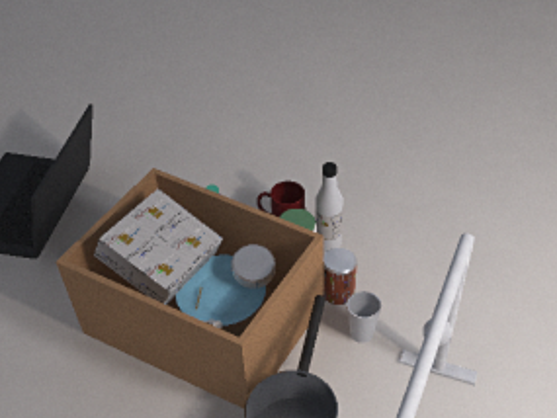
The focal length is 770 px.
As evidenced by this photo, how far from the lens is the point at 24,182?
1953 millimetres

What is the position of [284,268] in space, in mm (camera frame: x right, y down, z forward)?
(13, 127, 1629)

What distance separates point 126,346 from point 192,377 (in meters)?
0.158

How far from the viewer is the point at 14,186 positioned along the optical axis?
194.5 cm

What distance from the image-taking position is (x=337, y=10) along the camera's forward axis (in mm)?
2516

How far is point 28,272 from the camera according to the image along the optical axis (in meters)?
1.762

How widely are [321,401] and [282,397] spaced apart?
80 millimetres

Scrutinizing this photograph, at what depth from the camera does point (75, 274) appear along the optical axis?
4.843 feet

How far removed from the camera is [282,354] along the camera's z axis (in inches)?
60.55

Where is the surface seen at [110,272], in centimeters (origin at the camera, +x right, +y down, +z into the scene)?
(-34.1, 13.4, 162.9)

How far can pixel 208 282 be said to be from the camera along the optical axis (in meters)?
1.574

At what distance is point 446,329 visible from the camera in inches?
46.05

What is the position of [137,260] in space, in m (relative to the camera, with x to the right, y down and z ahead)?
(-0.258, 0.099, 1.468)

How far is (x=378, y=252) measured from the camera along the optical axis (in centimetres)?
177.2
